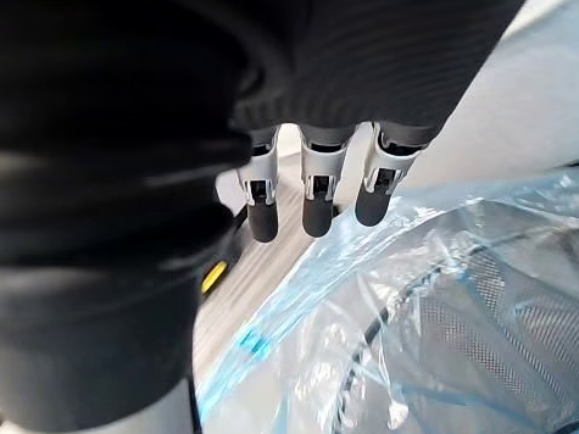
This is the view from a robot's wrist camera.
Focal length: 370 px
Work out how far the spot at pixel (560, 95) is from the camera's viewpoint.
Approximately 291 millimetres

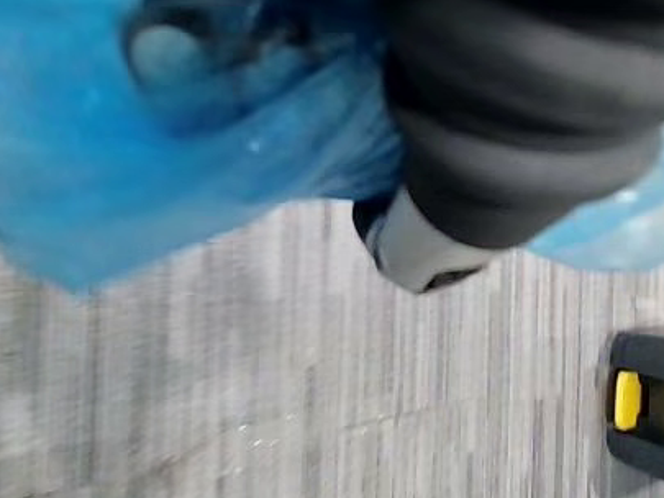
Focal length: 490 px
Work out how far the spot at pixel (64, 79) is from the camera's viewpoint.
Approximately 87 millimetres

